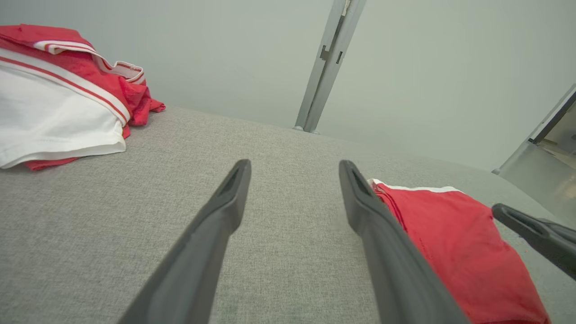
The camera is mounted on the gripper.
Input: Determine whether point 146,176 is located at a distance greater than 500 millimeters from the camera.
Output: No.
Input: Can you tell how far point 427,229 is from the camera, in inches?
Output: Roughly 8.2 inches from the viewpoint.
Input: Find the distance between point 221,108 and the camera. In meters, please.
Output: Its depth is about 0.681 meters.
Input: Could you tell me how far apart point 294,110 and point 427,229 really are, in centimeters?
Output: Somewhere around 56.1 centimeters.
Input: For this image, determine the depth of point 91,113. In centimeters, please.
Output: Estimated at 23.9 centimeters.
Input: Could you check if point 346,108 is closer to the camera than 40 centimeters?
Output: No.
